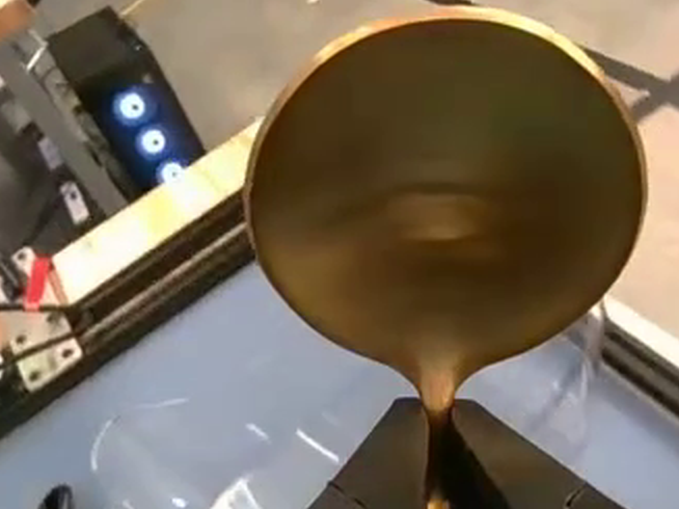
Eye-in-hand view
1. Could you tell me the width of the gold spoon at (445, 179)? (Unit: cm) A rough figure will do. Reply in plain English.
The physical width of the gold spoon at (445, 179) comes out to 6 centimetres.
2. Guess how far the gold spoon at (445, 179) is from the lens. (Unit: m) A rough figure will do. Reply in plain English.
The camera is separated from the gold spoon at (445, 179) by 0.11 metres.
